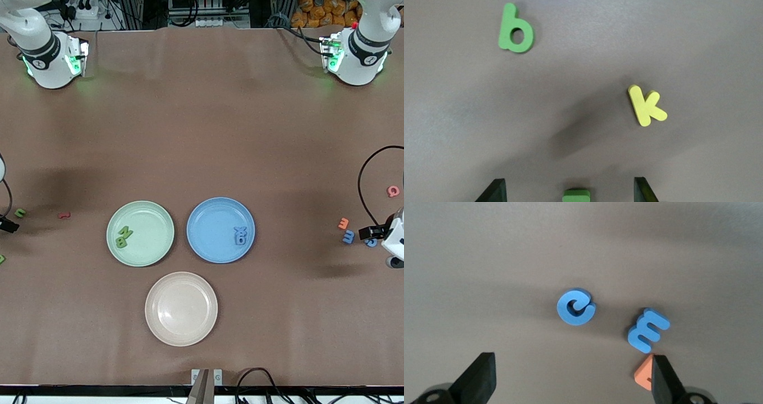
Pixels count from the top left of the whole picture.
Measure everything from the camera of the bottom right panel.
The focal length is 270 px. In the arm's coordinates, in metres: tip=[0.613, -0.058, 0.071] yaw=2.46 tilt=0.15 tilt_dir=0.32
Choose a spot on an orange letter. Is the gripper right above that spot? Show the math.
Orange letter: at (644, 372)
Spot straight below the gripper: (585, 320)
Offset right in the image ≈ 0.052 m
Offset up in the image ≈ -0.050 m
Image right, in the arm's axes = (cos(yaw), sin(yaw)) = (cos(2.46), sin(2.46)) = (-0.777, 0.630)
Image up, in the arm's axes = (-sin(yaw), cos(yaw)) = (-0.630, -0.777)
Move = offset right × image right + offset up × image up = 0.052 × (-0.777, 0.630) + (-0.050) × (-0.630, -0.777) = (-0.009, 0.072) m
Goal = tip + move = (0.613, -0.058) + (-0.009, 0.072) = (0.604, 0.014) m
Length of the move = √((-0.009)² + 0.072²) = 0.073 m
Lined up (within 0.02 m)? 0.073 ≥ 0.02, so no
